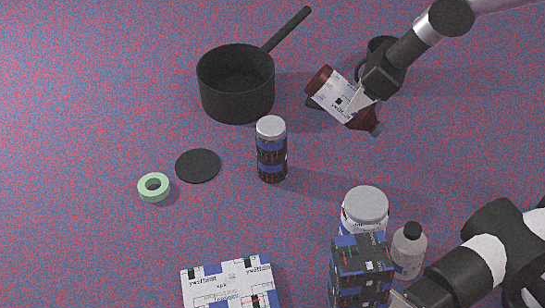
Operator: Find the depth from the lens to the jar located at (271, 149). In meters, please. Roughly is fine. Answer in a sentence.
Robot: The depth is 1.1 m.
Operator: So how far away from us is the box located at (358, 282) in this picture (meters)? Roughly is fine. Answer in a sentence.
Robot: It's 0.9 m away.
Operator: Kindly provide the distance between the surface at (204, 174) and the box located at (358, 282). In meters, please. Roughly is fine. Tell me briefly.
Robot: approx 0.5 m
